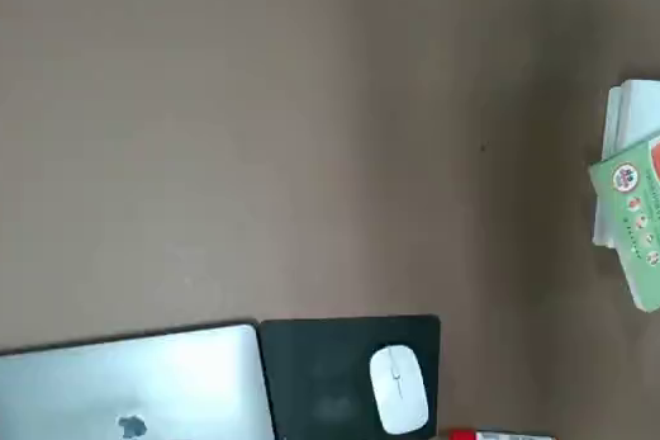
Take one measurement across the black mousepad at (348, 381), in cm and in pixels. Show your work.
Real span ≈ 19.9 cm
Edge pixels: (268, 384), (438, 378)
Span in pixels = √((438 − 268)² + (384 − 378)²) = 170 px
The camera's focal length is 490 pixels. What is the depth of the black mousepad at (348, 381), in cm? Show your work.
Depth = focal length × real span ÷ span in pixels = 490 × 19.9 ÷ 170 = 57.4 cm
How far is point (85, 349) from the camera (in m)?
0.526
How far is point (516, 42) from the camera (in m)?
0.508
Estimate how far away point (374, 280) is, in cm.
55.4
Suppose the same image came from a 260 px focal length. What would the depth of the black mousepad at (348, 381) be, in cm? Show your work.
Depth = focal length × real span ÷ span in pixels = 260 × 19.9 ÷ 170 = 30.4 cm
